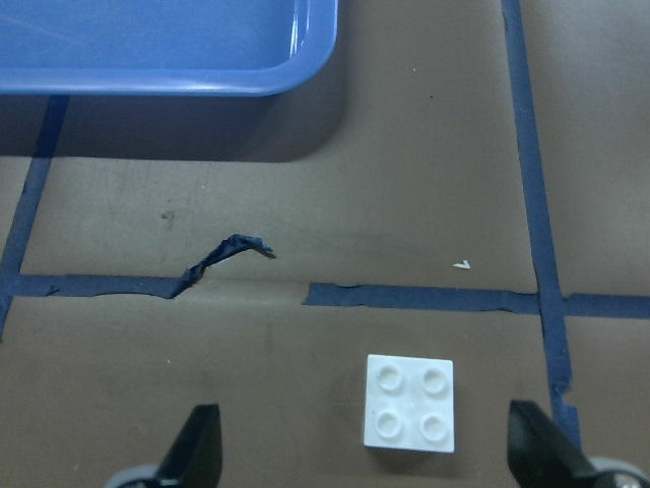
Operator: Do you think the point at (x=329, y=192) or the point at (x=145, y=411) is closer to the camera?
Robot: point at (x=145, y=411)
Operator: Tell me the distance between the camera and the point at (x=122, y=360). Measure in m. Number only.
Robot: 0.194
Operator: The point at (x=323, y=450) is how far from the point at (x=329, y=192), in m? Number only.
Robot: 0.111
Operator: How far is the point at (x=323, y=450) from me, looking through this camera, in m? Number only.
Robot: 0.181
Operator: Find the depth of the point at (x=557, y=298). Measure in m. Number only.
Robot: 0.200
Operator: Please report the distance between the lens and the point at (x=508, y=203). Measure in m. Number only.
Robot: 0.216
